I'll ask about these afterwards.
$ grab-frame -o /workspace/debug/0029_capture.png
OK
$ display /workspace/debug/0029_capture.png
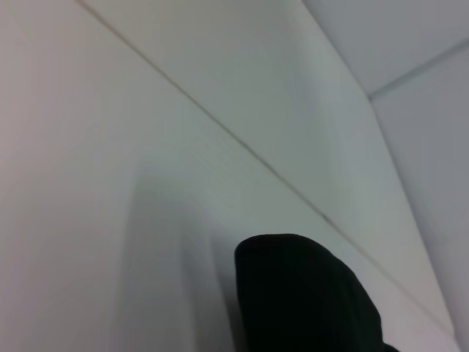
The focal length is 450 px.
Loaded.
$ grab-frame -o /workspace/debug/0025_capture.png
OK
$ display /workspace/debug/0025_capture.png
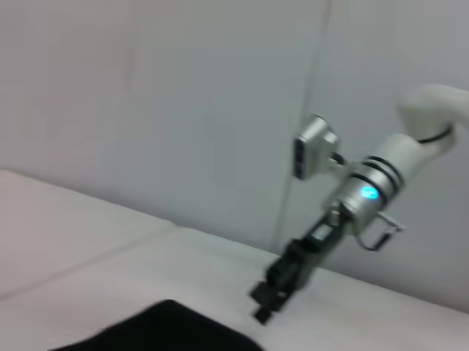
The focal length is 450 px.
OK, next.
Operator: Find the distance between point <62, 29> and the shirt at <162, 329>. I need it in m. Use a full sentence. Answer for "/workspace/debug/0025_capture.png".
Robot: The direct distance between point <62, 29> and the shirt at <162, 329> works out to 0.654 m.
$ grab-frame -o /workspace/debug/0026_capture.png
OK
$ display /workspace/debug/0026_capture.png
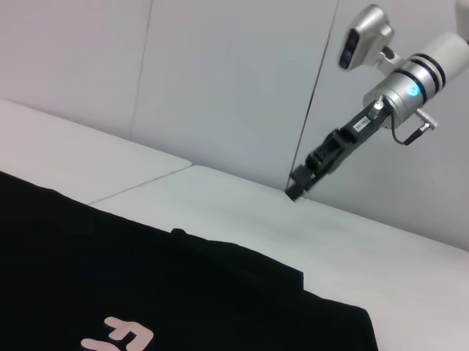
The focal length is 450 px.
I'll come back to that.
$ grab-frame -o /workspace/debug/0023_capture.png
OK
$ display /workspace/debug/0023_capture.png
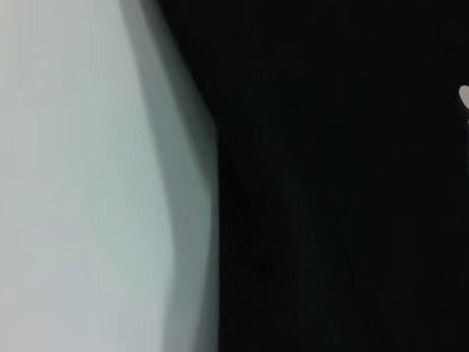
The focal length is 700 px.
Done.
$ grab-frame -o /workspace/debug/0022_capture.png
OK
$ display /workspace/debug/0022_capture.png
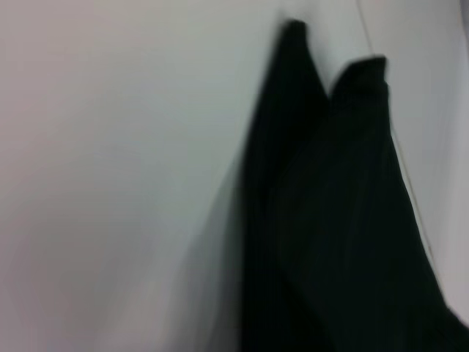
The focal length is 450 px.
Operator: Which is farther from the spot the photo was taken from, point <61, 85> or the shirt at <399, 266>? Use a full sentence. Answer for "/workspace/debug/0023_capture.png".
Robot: As for point <61, 85> and the shirt at <399, 266>, the farther away is the shirt at <399, 266>.
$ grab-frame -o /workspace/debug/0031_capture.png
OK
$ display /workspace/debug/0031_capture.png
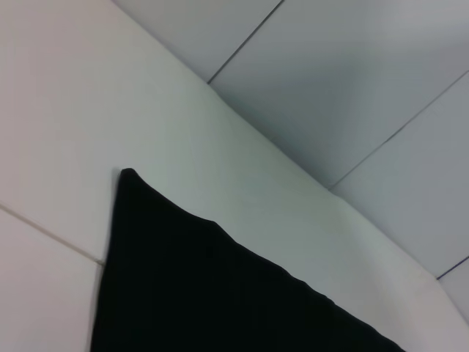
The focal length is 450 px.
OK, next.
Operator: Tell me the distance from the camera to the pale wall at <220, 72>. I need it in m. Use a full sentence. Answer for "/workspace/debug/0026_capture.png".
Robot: From the lens, the pale wall at <220, 72> is about 0.838 m away.
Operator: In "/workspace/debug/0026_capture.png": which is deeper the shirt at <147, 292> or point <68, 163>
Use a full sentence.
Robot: Of the shirt at <147, 292> and point <68, 163>, the camera is farther from point <68, 163>.
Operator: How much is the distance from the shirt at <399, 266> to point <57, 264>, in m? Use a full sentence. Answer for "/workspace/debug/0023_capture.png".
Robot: The straight-line distance between the shirt at <399, 266> and point <57, 264> is 0.124 m.
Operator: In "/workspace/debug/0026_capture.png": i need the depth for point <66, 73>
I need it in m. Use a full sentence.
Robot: Point <66, 73> sits 0.945 m from the camera.
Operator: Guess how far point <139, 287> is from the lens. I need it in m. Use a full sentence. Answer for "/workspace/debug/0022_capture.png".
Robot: Along the camera's viewing axis, point <139, 287> is 0.152 m out.
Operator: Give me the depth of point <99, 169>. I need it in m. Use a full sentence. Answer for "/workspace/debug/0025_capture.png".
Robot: The estimated depth of point <99, 169> from the camera is 0.895 m.
